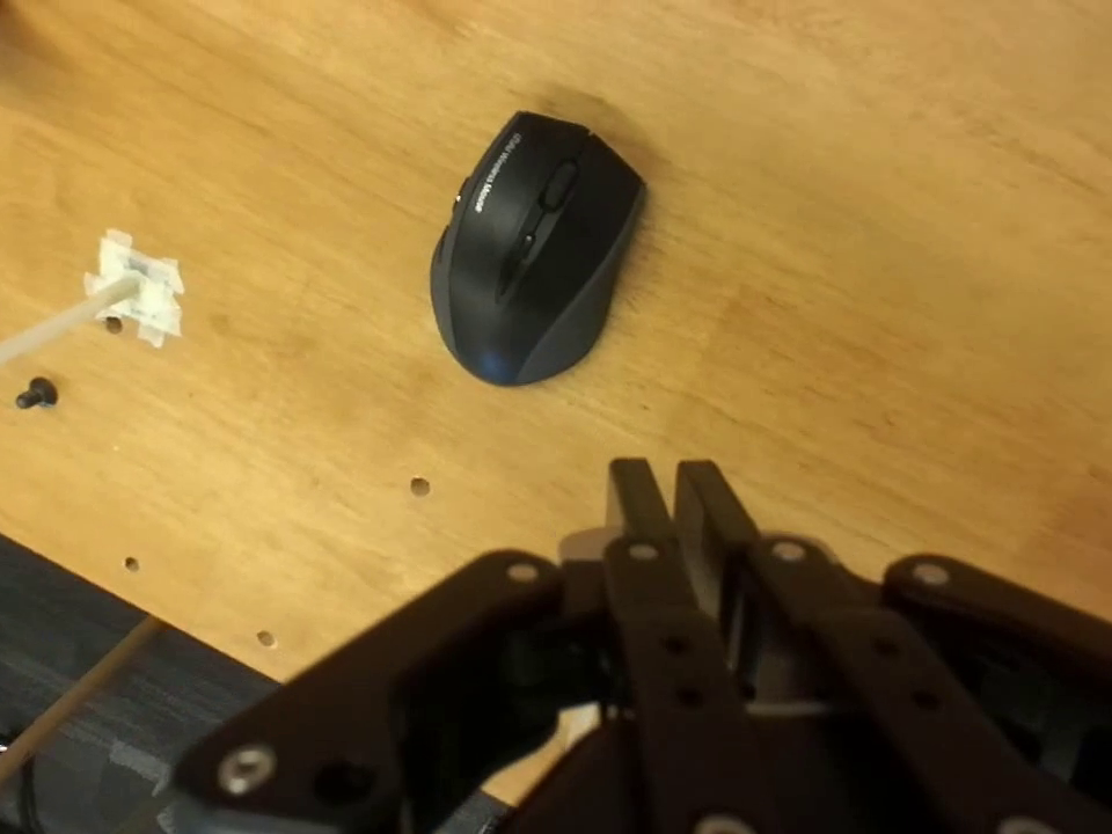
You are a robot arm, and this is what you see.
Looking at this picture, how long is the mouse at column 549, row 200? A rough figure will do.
around 105mm
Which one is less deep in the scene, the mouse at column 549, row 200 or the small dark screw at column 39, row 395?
the mouse
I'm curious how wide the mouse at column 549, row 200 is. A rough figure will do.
around 67mm
